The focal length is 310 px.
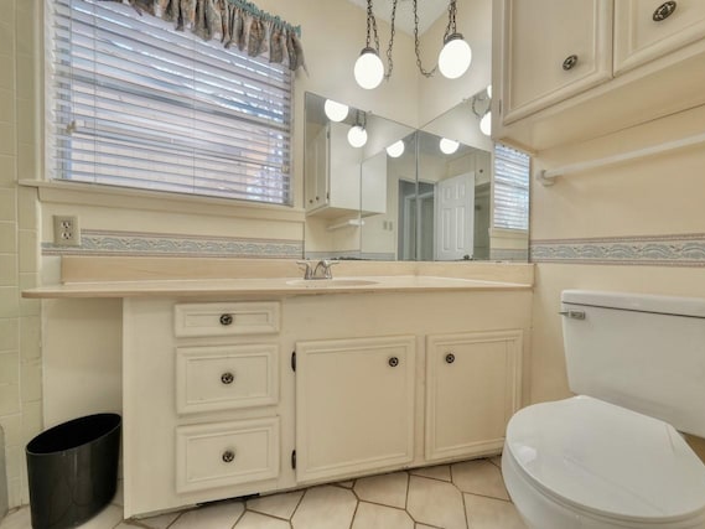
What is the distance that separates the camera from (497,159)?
4.80 feet

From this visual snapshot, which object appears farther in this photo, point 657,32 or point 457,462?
point 457,462

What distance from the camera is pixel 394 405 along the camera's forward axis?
3.67 ft

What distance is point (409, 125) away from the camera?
77.0 inches

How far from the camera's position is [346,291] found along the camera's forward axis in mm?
1046

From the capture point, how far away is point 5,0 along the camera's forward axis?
3.54 feet

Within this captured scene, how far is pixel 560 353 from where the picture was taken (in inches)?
46.7

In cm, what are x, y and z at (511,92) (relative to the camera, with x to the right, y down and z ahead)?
(55, -60, 103)

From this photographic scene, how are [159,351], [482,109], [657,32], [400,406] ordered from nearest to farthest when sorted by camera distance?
1. [657,32]
2. [159,351]
3. [400,406]
4. [482,109]

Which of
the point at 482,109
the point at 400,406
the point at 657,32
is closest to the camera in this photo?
the point at 657,32

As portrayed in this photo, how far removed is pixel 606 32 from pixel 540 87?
19 cm

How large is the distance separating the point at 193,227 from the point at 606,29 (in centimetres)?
157

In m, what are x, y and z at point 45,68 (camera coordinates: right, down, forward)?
(-1.10, -0.71, 1.15)

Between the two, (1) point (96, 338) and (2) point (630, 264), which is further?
(1) point (96, 338)

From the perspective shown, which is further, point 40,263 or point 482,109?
point 482,109

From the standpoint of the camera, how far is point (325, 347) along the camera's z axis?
41.6 inches

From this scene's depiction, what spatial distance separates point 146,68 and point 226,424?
4.75 ft

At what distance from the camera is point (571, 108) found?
89 centimetres

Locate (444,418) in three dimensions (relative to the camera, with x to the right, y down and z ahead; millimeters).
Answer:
(356, 592, 1160)

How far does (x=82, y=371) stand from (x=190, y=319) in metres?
0.60

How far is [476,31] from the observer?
1570 millimetres

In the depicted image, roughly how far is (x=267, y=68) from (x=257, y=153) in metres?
0.42

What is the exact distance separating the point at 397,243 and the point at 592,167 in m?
1.02
